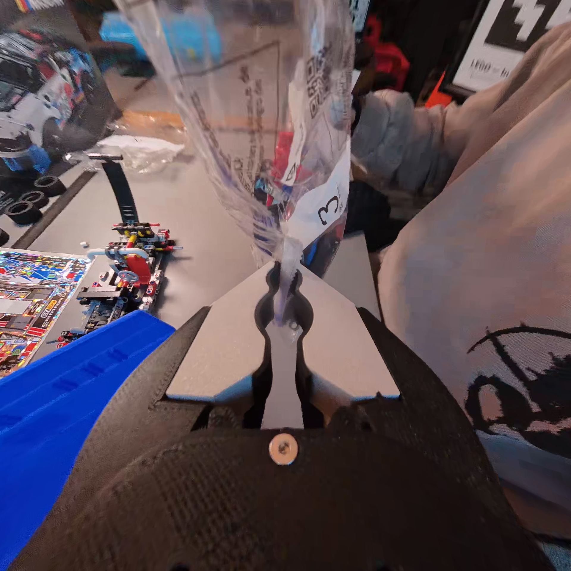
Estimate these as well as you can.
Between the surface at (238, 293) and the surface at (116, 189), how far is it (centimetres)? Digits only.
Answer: 35.2
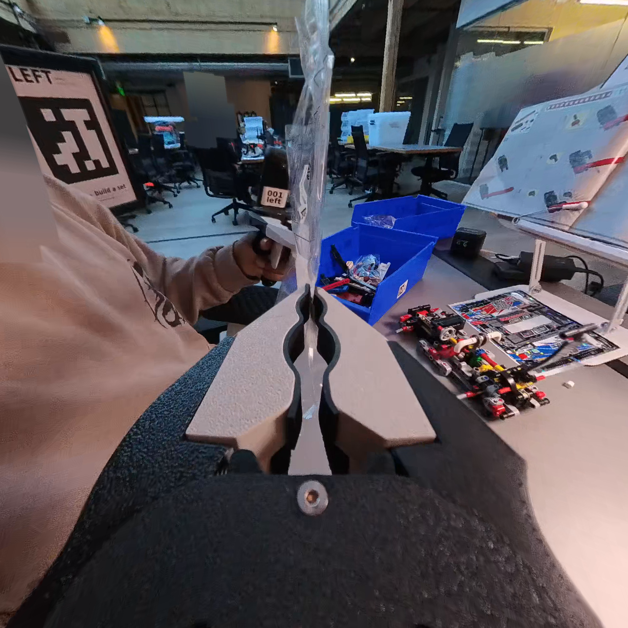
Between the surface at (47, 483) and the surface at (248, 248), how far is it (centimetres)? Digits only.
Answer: 33.3
